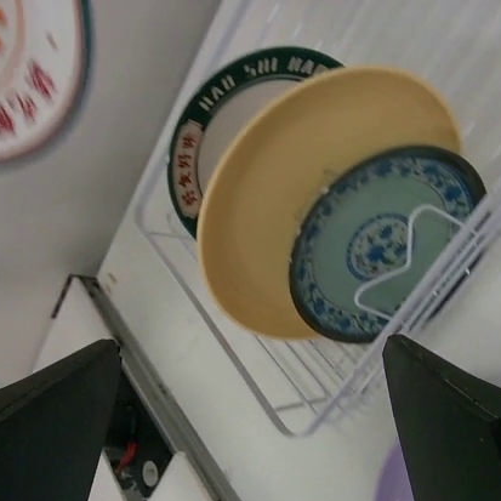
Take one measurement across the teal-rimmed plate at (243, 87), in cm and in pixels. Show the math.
Real size ≈ 14.2 cm
Edges: (170, 194), (296, 47)
Apparent size = √((296 - 170)² + (194 - 47)²) = 194 px
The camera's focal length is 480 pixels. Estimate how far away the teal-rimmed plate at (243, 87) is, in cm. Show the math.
Distance = focal length × real size / apparent size = 480 × 14.2 / 194 = 35.1 cm
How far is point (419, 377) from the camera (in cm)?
11.6
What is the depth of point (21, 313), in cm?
81.5
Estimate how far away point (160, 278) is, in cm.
64.7
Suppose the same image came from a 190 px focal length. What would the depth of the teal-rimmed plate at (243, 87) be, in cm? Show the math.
Distance = focal length × real size / apparent size = 190 × 14.2 / 194 = 13.9 cm
